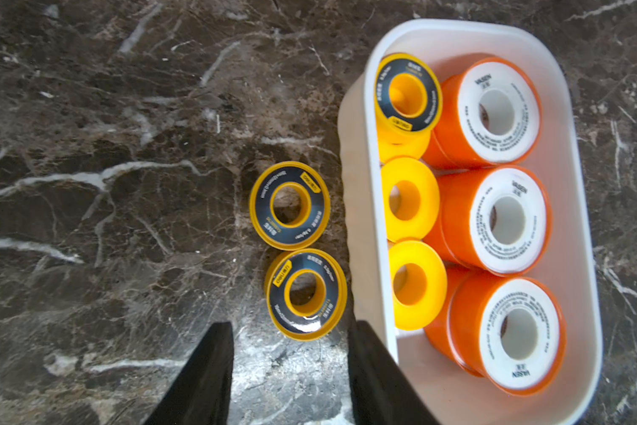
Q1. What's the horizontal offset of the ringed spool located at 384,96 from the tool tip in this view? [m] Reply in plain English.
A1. The left/right displacement of the ringed spool located at 384,96 relative to the tool tip is 0.063 meters right.

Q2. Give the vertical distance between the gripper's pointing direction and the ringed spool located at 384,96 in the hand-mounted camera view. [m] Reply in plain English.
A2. In the wrist view, the vertical jog that puts the tool tip in line with the ringed spool located at 384,96 is 0.046 meters up.

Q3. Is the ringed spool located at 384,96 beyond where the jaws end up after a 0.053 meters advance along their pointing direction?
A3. yes

